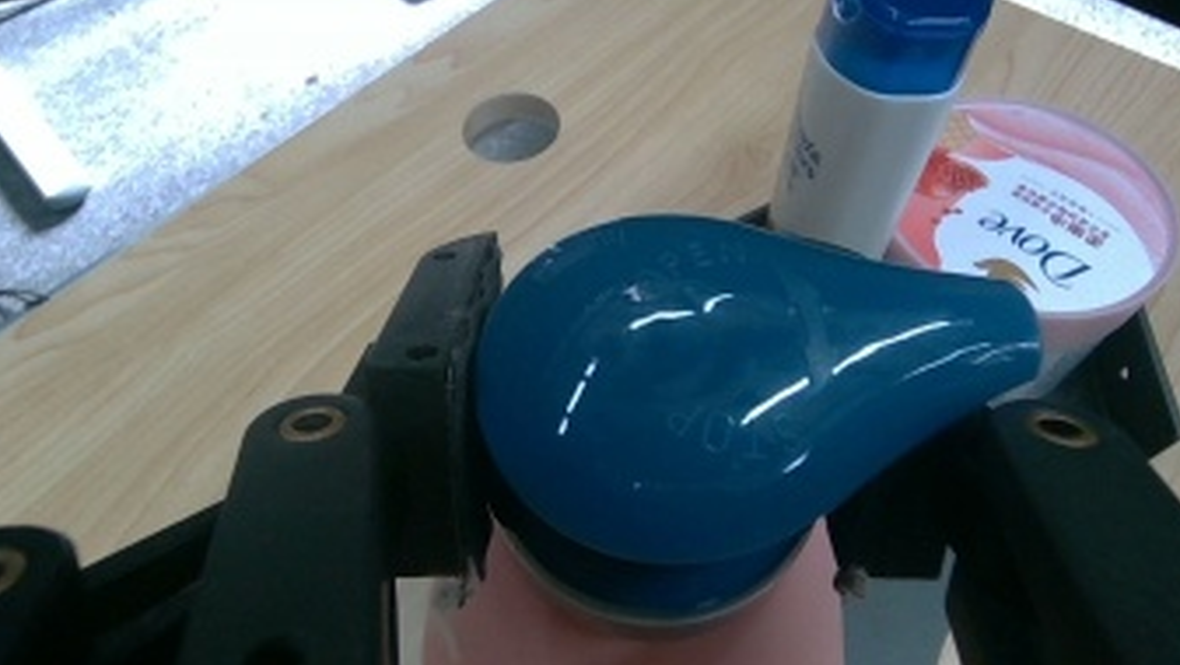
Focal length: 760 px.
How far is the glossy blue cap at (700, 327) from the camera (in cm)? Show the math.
Real size ≈ 3.7 cm
Edge pixels: (619, 221), (836, 505)
Size in the image = sqrt((836 - 619)^2 + (505 - 221)^2) = 357 px
Depth = focal length * real size / size in the image = 760 * 3.7 / 357 = 7.9 cm
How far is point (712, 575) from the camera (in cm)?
8.0
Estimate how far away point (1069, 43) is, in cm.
39.9
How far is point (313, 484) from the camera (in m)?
0.06
